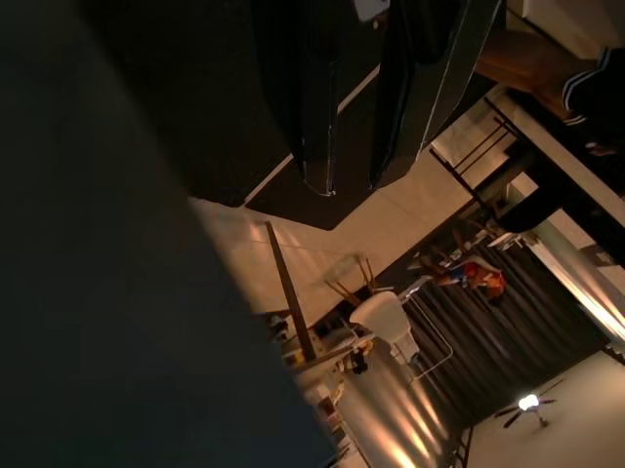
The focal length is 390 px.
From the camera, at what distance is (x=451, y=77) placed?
68 mm

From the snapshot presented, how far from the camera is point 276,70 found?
7.1cm

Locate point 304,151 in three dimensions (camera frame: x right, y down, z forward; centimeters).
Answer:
(-0.1, -1.9, 8.5)

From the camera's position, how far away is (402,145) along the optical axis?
0.080 metres

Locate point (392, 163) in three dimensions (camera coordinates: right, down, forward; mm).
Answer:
(18, -16, 86)

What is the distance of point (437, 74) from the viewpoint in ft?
0.223

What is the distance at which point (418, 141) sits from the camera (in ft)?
0.262

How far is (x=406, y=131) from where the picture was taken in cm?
7.7

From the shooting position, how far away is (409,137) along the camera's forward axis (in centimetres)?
7.8

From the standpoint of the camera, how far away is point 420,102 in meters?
0.073

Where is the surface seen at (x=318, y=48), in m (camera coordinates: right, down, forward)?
(0.001, -0.032, 0.065)

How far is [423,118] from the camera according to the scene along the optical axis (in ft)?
0.245
